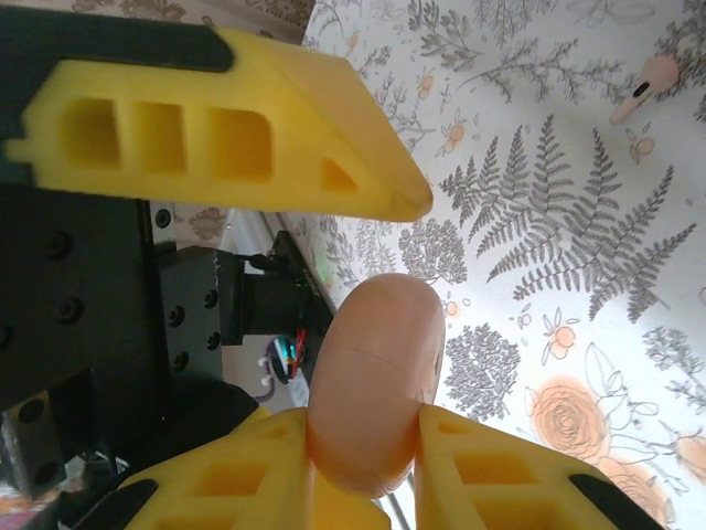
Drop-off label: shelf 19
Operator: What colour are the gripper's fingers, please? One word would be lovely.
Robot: Yellow
Operator: what depth is the spot at pixel column 375, row 387 at
Robot: It's 0.079 meters away.
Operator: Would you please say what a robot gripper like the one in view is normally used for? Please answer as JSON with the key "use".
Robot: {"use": "grasping and holding objects"}
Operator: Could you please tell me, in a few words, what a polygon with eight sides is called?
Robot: An octagon
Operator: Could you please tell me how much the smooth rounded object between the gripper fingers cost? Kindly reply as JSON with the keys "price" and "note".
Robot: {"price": null, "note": "The photo doesn't show what it cost, so I can't tell."}
Operator: Give me the depth of the floral table at pixel column 574, row 287.
Robot: 0.223 meters, roughly.
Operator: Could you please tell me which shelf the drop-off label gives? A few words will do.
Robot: Shelf 19
